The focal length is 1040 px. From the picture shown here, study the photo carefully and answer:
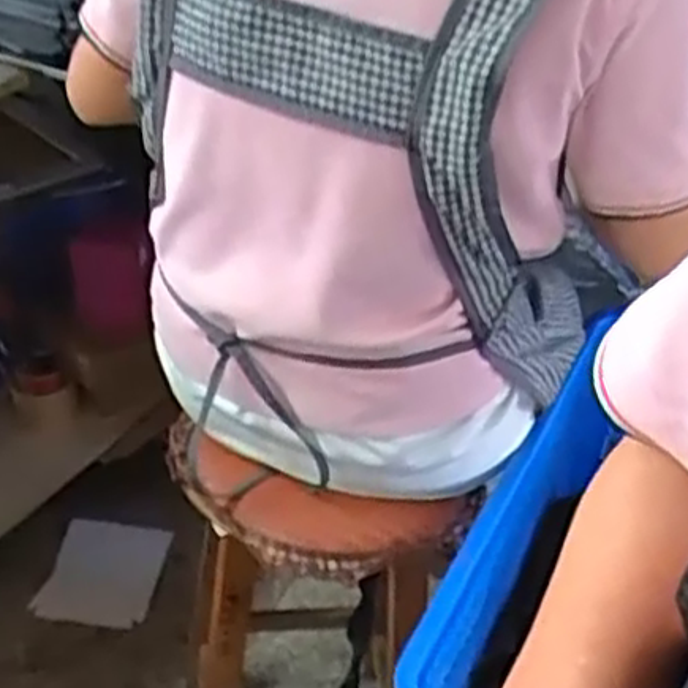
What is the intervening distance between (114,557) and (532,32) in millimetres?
1280

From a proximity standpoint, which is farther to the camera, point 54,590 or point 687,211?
point 54,590

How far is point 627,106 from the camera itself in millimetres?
689

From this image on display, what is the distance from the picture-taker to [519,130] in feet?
2.232

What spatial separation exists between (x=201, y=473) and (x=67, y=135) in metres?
1.077

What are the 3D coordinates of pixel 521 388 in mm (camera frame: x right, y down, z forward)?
(158, 39, 914)

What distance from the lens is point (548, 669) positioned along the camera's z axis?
32.9cm

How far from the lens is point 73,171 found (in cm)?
160.2

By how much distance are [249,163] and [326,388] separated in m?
0.204

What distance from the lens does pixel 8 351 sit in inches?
64.58

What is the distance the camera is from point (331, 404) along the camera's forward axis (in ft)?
2.858

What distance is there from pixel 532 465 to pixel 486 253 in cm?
32.6

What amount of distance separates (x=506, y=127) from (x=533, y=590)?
64.9cm

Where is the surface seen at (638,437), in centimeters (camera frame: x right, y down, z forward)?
(11.3, 3.6, 39.1)

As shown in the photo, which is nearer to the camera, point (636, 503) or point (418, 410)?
point (636, 503)

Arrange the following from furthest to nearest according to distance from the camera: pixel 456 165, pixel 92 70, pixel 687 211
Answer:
pixel 92 70 → pixel 687 211 → pixel 456 165

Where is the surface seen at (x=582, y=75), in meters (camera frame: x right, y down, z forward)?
(0.158, -0.178, 0.679)

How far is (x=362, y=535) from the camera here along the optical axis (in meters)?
0.914

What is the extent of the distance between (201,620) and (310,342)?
695 mm

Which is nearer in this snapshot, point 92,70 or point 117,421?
point 92,70

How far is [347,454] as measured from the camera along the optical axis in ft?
2.966

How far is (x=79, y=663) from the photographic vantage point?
5.258ft

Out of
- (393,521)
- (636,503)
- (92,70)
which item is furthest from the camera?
(393,521)
